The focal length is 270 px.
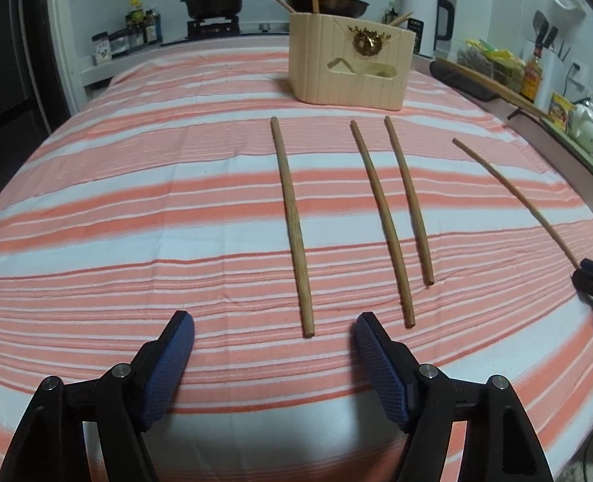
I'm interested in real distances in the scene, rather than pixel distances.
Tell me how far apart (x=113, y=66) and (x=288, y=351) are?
0.861 metres

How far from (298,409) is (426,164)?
233 mm

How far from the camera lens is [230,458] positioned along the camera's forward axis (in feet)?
0.246

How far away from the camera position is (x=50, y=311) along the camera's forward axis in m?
0.103

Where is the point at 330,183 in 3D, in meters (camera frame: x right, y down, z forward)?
(0.026, -0.042, 0.195)

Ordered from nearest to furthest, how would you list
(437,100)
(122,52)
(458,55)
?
1. (437,100)
2. (122,52)
3. (458,55)

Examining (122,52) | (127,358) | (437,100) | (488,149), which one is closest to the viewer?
(127,358)

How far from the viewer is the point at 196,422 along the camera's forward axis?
8.4 centimetres

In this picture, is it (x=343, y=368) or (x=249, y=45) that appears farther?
(x=249, y=45)

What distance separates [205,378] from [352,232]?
11.4cm

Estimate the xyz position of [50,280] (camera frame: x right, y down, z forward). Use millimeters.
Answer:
(-157, 24, 118)

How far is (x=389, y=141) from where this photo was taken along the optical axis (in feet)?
0.838

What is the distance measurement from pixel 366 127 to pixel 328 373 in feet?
0.848

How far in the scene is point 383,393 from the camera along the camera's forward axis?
7.6cm

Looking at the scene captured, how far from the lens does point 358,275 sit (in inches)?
5.51

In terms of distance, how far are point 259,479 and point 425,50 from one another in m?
0.995

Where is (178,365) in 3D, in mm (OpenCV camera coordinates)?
(-43, 47, 86)

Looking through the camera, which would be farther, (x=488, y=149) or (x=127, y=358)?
(x=488, y=149)

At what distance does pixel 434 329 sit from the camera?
119mm

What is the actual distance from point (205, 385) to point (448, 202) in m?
0.209

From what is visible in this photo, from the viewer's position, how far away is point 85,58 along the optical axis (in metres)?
0.489

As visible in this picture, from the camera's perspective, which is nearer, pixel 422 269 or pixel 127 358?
pixel 127 358

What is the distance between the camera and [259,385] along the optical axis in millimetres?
98
